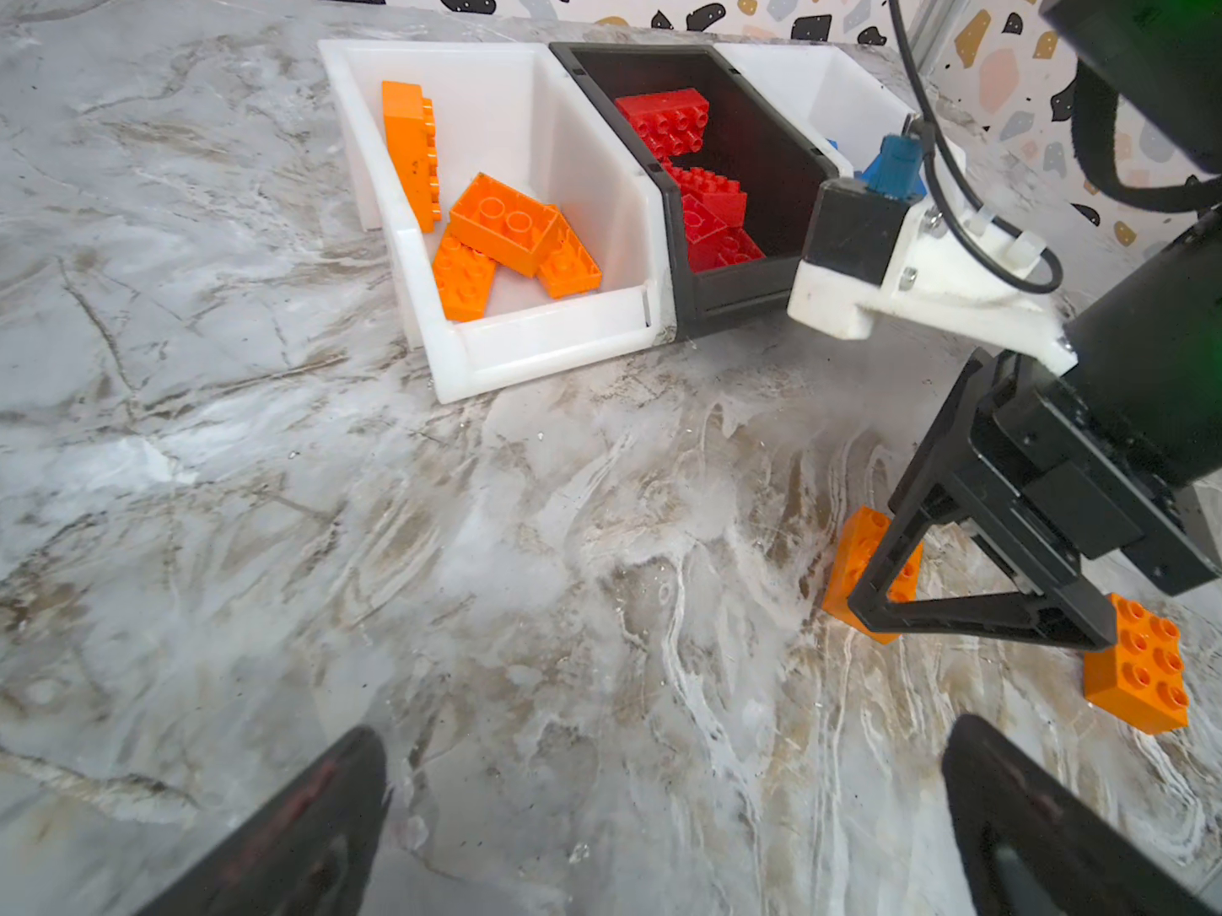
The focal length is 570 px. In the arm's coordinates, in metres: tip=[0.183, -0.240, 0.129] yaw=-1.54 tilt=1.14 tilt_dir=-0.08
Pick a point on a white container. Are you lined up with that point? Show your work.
White container: pixel (524, 130)
Where the gripper would land if it went straight down: (568, 840)
Gap right in the picture ≈ -0.066 m
Gap up in the picture ≈ 0.341 m
Picture right, in the arm's axes = (cos(yaw), sin(yaw)) = (cos(-1.54), sin(-1.54)) = (0.031, -1.000)
Picture up, in the arm's axes = (-sin(yaw), cos(yaw)) = (1.000, 0.031)
Move = gap right * picture right + gap up * picture up = -0.066 * (0.031, -1.000) + 0.341 * (1.000, 0.031) = (0.339, 0.077) m
Target = tip + move = (0.183, -0.240) + (0.339, 0.077) = (0.522, -0.163) m
Distance to move = sqrt(0.339^2 + 0.077^2) = 0.348 m
Lined up (within 0.02 m)? 0.348 >= 0.02, so no
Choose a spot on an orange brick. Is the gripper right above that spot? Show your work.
Orange brick: pixel (1131, 675)
Where the gripper would land if it went straight down: (568, 840)
Gap right in the picture ≈ 0.237 m
Gap up in the picture ≈ 0.057 m
Picture right, in the arm's axes = (cos(yaw), sin(yaw)) = (cos(-1.54), sin(-1.54)) = (0.031, -1.000)
Picture up, in the arm's axes = (-sin(yaw), cos(yaw)) = (1.000, 0.031)
Move = gap right * picture right + gap up * picture up = 0.237 * (0.031, -1.000) + 0.057 * (1.000, 0.031) = (0.064, -0.235) m
Target = tip + move = (0.183, -0.240) + (0.064, -0.235) = (0.247, -0.475) m
Distance to move = sqrt(0.064^2 + (-0.235)^2) = 0.244 m
Lined up (within 0.02 m)? 0.244 >= 0.02, so no
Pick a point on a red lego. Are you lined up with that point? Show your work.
Red lego: pixel (664, 116)
Where the gripper would land if it went straight down: (568, 840)
Gap right in the picture ≈ 0.020 m
Gap up in the picture ≈ 0.360 m
Picture right, in the arm's axes = (cos(yaw), sin(yaw)) = (cos(-1.54), sin(-1.54)) = (0.031, -1.000)
Picture up, in the arm's axes = (-sin(yaw), cos(yaw)) = (1.000, 0.031)
Move = gap right * picture right + gap up * picture up = 0.020 * (0.031, -1.000) + 0.360 * (1.000, 0.031) = (0.361, -0.009) m
Target = tip + move = (0.183, -0.240) + (0.361, -0.009) = (0.544, -0.249) m
Distance to move = sqrt(0.361^2 + (-0.009)^2) = 0.361 m
Lined up (within 0.02 m)? 0.361 >= 0.02, so no
